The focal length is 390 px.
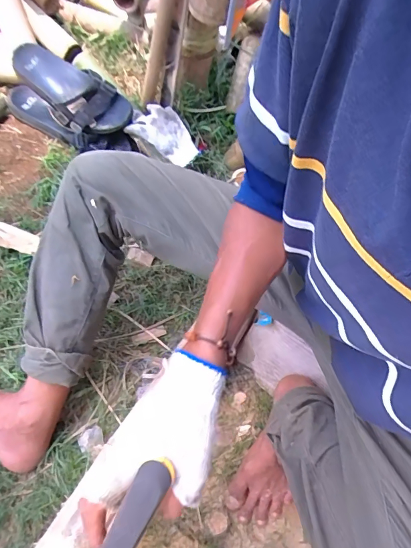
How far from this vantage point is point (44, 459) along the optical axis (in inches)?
25.10

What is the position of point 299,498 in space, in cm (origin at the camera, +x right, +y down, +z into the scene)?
(13.1, 31.1, 53.6)

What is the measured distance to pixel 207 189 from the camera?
57.0cm

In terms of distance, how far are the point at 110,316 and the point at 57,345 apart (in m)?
0.20

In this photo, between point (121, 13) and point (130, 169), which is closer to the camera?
point (130, 169)

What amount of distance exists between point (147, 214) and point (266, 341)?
1.091 ft

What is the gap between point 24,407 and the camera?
0.60 m

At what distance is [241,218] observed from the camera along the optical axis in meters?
0.40

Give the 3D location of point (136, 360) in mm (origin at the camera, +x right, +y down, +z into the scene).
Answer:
(-131, 165, 735)

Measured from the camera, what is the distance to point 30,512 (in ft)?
1.96

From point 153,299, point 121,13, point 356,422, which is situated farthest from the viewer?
point 121,13

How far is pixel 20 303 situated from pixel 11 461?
0.908 ft

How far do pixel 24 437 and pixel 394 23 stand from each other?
675mm

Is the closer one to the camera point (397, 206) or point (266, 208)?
point (397, 206)

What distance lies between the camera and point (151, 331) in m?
0.76

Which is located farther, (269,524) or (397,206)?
(269,524)

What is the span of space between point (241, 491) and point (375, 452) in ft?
0.94

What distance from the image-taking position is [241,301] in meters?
0.36

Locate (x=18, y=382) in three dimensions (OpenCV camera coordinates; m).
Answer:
(-0.331, 0.192, 0.682)

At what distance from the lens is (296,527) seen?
2.059ft

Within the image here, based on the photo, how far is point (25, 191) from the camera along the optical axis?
0.81 meters

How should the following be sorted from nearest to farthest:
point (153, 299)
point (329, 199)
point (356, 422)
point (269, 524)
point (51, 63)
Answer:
point (329, 199) → point (356, 422) → point (269, 524) → point (153, 299) → point (51, 63)

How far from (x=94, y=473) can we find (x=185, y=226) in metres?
0.36
